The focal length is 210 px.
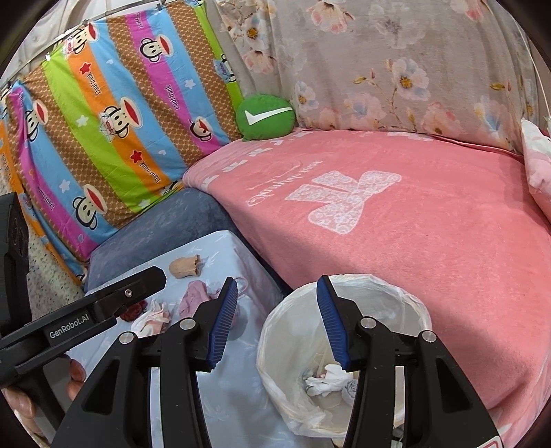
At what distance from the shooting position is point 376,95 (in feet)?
2.211

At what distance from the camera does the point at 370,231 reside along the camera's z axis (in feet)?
1.201

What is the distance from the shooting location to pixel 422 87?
0.492 m

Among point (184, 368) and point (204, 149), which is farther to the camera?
point (204, 149)

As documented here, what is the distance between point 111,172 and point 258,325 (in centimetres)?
98.8

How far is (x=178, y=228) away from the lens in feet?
2.551

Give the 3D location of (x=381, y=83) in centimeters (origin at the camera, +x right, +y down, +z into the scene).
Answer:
(40.9, -58.1, 61.1)

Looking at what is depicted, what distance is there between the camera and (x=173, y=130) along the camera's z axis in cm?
92.5

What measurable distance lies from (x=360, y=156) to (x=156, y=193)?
0.997 meters

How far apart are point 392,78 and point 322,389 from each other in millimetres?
993

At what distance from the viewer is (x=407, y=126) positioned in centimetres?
67.5

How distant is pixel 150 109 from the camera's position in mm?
792

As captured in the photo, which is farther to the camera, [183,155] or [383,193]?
[183,155]

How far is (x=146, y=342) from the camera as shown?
0.069m

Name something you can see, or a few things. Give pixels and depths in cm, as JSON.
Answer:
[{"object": "striped monkey cushion", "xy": [114, 120], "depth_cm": 68.4}]

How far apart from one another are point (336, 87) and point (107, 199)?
122.1 centimetres

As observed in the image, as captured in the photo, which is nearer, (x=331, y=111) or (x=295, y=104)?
(x=331, y=111)

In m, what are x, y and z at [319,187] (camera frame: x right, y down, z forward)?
(0.109, -0.114, 0.537)
